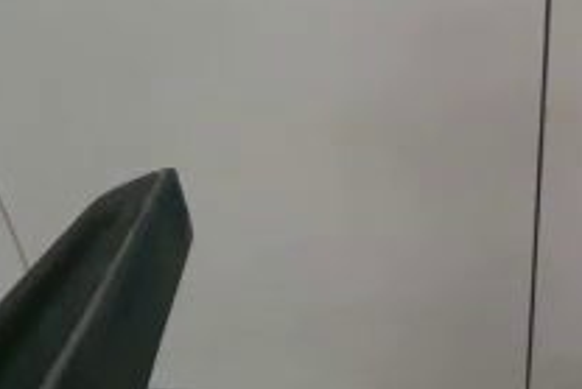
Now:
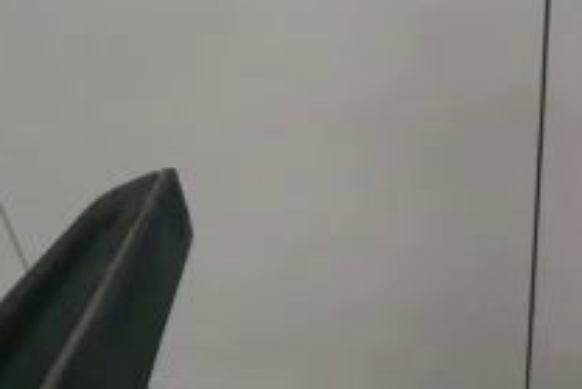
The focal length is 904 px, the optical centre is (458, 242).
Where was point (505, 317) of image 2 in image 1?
[505, 318]
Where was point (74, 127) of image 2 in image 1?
[75, 128]
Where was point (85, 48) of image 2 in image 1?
[86, 50]
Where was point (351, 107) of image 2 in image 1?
[351, 108]
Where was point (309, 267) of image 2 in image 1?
[309, 268]
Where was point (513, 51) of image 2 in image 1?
[514, 53]
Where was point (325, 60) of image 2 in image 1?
[326, 61]
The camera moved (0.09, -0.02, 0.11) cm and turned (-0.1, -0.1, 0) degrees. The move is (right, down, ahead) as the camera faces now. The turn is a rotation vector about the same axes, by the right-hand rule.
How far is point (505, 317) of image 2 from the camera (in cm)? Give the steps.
Same point in image 1: (505, 318)
Lens distortion: small
Corrected for the turn = (505, 318) rotated by (0.1, 0.1, 0) degrees = (507, 316)
Shift in x = 507 - 505 = 2 px, too small to triangulate
Depth ≈ 70.1 cm
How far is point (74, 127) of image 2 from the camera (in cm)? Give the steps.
Same point in image 1: (75, 128)
Lens distortion: small
Corrected for the turn = (75, 128) rotated by (0.1, 0.1, 0) degrees = (77, 126)
Shift in x = 77 - 74 = 3 px, too small to triangulate
Depth ≈ 61.6 cm
